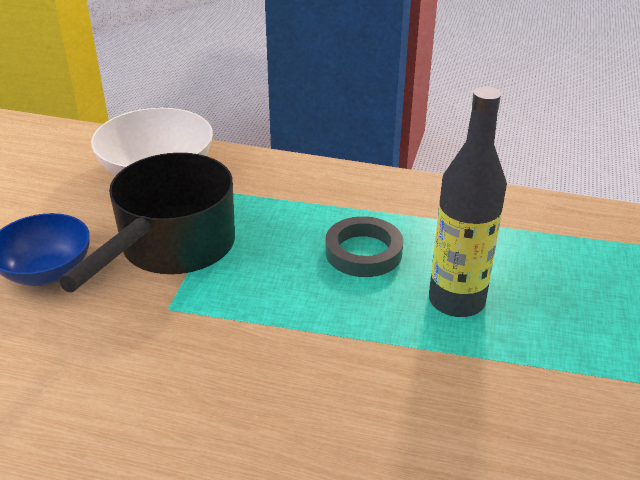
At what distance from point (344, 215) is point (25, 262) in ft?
1.53

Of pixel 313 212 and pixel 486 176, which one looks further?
pixel 313 212

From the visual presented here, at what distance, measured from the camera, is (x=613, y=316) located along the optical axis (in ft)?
3.32

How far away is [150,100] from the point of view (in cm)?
345.6

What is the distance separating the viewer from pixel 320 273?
3.538 feet

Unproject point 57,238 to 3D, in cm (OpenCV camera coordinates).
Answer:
(-37.6, -0.2, 111.4)

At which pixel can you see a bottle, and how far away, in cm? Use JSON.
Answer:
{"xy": [469, 215], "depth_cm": 91.2}

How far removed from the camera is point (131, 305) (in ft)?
3.37

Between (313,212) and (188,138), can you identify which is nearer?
(313,212)

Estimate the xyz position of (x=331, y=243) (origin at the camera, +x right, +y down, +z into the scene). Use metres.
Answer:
(0.016, 0.005, 1.093)

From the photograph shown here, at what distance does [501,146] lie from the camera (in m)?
3.15

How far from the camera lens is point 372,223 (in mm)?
1131

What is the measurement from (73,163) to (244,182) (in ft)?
0.97

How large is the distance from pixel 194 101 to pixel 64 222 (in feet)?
7.94

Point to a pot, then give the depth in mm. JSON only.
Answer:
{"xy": [166, 197], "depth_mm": 1188}

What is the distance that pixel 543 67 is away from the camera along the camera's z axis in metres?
3.74

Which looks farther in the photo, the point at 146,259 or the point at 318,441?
the point at 146,259

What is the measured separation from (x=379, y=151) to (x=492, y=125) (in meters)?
1.67

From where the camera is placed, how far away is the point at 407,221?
1.18 metres
